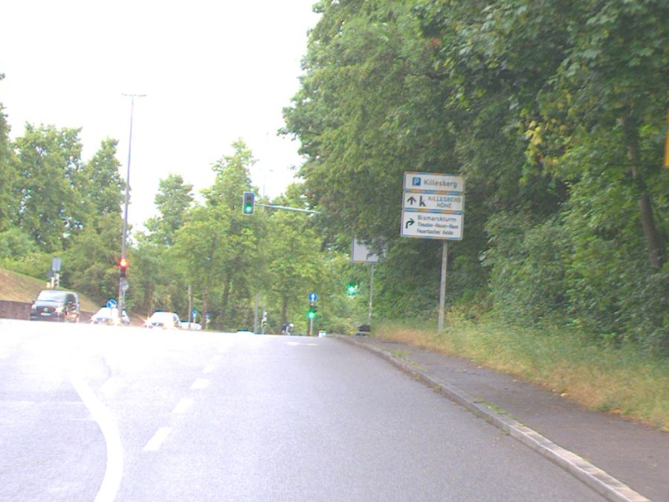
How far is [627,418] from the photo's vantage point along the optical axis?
25621 mm

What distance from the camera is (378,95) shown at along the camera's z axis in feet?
203

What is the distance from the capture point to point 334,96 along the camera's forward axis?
7279 centimetres

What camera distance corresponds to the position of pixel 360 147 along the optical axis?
210 ft

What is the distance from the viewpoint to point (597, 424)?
24711mm

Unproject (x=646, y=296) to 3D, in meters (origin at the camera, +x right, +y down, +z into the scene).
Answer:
(4.80, 0.70, 39.52)

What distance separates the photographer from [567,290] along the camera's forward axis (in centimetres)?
4665

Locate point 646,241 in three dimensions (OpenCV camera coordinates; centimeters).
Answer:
(480, -15, 3952)

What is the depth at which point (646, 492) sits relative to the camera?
17.1 meters

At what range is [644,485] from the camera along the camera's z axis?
17561mm

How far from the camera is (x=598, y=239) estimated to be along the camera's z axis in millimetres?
39879
